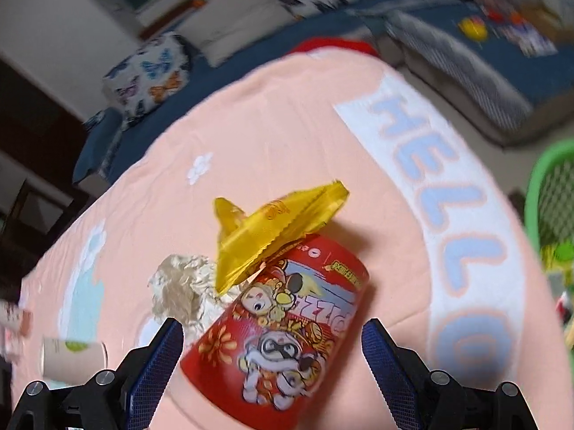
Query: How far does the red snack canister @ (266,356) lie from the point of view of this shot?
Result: ~122 millimetres
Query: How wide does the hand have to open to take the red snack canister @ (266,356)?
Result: ~60 millimetres
